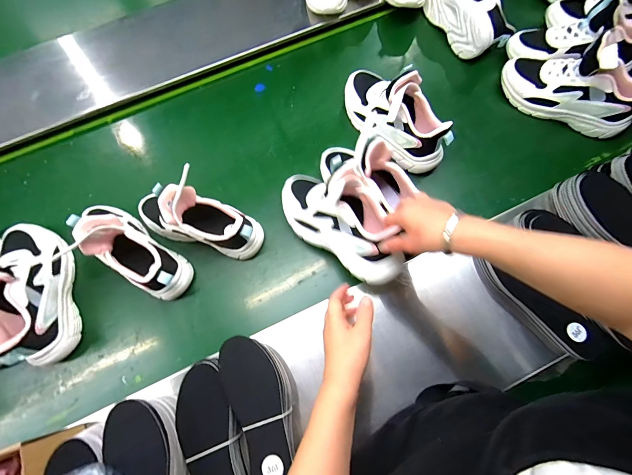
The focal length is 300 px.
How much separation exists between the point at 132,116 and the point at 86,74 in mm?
134

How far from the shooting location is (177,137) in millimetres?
641

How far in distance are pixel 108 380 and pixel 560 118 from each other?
0.987 m

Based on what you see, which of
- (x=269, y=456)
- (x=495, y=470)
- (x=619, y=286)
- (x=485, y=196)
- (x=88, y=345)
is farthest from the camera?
(x=485, y=196)

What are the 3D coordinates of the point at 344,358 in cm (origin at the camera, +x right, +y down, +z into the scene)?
(3.1, 13.4, 33.1)

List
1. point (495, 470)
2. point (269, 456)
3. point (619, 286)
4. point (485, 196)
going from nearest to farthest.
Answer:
point (495, 470), point (619, 286), point (269, 456), point (485, 196)

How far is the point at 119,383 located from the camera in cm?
49.5

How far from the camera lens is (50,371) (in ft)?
1.653

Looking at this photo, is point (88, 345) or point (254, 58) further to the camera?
point (254, 58)

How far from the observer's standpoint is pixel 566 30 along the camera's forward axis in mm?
616

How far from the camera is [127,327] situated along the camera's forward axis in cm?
53.1

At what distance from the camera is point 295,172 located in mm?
603

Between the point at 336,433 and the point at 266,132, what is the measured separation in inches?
22.00

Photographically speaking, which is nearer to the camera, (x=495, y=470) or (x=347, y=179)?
(x=495, y=470)

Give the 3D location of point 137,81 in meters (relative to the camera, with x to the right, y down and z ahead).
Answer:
(-0.397, -0.346, 0.666)

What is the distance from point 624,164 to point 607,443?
513 millimetres

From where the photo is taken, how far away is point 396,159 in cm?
59.1

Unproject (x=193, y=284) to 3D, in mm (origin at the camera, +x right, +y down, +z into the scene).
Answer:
(-224, 85, 549)

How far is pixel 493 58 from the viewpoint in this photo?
0.680m

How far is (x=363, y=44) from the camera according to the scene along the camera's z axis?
2.290 ft

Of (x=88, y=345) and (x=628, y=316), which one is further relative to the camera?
(x=88, y=345)

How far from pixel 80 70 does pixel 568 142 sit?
1.053 metres

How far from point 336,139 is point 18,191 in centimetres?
65.5
